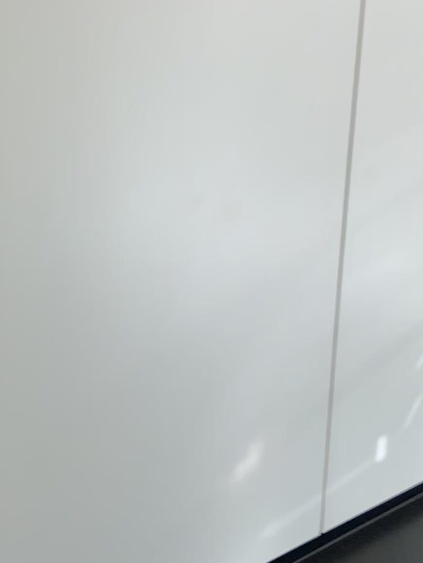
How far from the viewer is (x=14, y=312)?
153 cm

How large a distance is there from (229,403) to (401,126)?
36.6 inches

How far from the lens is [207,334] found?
6.23 feet

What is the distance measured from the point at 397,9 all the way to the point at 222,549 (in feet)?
5.03

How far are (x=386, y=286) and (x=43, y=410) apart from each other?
1.17 metres

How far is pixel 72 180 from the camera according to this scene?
1548 millimetres

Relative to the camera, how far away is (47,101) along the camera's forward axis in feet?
4.81

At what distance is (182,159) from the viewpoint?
5.65 feet

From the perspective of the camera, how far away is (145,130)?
1636 mm

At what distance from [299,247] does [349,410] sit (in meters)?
0.61

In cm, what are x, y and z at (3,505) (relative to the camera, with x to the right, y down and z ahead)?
(-43, 46, 162)

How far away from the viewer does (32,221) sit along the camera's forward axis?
1.51m

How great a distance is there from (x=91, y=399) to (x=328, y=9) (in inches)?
43.7

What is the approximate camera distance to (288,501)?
228 cm

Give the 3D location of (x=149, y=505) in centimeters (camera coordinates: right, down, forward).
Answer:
(-15, 54, 191)

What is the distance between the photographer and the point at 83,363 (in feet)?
5.50

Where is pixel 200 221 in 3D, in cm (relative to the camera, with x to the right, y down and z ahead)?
(-3, -14, 180)
